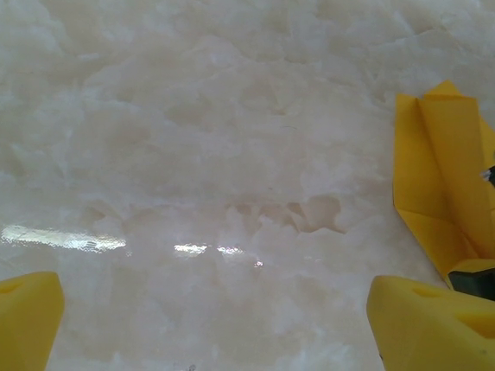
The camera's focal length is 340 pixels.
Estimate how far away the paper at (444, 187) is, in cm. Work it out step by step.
Actual size ≈ 15.3 cm
Opposite edges: (444, 83), (444, 276)
Apparent size = 276 − 83 = 193 px
Depth = focal length × actual size / apparent size = 340 × 15.3 / 193 = 27.0 cm
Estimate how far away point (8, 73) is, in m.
0.220
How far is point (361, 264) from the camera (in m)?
0.235
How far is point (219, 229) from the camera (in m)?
0.223
